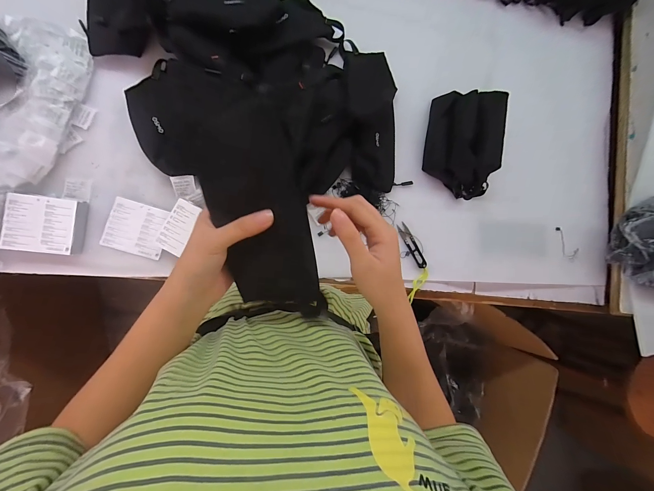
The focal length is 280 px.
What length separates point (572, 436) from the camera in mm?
1306

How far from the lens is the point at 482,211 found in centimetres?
65.1

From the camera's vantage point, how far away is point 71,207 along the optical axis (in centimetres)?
46.6

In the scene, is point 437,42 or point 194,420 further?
point 437,42

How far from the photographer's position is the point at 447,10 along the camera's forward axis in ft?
2.06

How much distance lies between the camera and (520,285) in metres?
0.63

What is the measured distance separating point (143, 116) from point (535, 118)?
81.0 cm

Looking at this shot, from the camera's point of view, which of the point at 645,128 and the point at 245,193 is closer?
the point at 245,193

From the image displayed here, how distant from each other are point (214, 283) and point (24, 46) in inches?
22.36

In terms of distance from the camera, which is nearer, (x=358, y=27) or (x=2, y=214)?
(x=2, y=214)

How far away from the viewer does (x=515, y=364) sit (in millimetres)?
937

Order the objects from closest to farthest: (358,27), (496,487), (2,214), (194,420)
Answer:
(194,420) → (496,487) → (2,214) → (358,27)

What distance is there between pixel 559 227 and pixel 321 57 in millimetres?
630

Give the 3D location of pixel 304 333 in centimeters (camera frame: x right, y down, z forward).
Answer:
(-2.5, 9.6, 30.7)

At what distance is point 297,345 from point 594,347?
1390 mm

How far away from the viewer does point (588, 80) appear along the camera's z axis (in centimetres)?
65.3

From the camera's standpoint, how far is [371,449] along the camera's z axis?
190 millimetres

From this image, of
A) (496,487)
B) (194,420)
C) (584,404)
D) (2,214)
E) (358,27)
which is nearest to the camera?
(194,420)

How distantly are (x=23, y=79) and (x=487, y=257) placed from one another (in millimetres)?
927

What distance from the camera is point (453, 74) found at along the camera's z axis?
60.1 cm

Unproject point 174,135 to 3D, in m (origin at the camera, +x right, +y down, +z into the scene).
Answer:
(-0.257, -0.184, 0.476)

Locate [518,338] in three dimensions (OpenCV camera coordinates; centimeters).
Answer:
(62.7, 30.4, 92.6)

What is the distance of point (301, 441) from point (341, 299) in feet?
0.83
